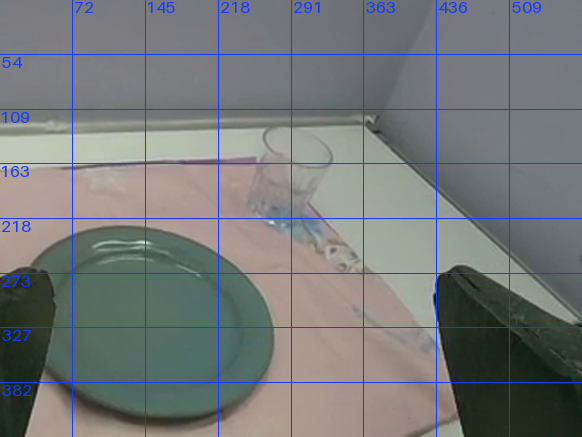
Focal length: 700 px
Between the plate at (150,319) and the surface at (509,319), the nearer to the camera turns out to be the surface at (509,319).
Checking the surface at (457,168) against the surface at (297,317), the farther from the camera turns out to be the surface at (457,168).
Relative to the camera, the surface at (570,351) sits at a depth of 10 centimetres.
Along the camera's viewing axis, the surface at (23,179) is 71 centimetres out.
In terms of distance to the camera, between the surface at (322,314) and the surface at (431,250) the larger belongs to the surface at (431,250).
